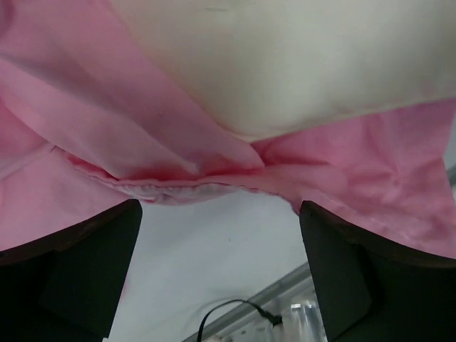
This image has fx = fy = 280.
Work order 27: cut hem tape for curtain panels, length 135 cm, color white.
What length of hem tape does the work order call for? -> The work order calls for 135 cm of hem tape.
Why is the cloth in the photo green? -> It isn't green; it's pink.
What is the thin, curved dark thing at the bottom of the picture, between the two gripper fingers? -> It looks like a black cable.
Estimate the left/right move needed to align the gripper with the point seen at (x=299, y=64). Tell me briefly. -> 5.1 cm right, approximately.
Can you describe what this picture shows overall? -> A piece of pink fabric lies across a white surface, with a smooth cream-colored object resting at the top. Two dark gripper fingers reach in from the lower left and lower right. Near the bottom there are some clear, shiny items and a thin black cable.
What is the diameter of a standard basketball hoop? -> 18 inches, or about 46 cm
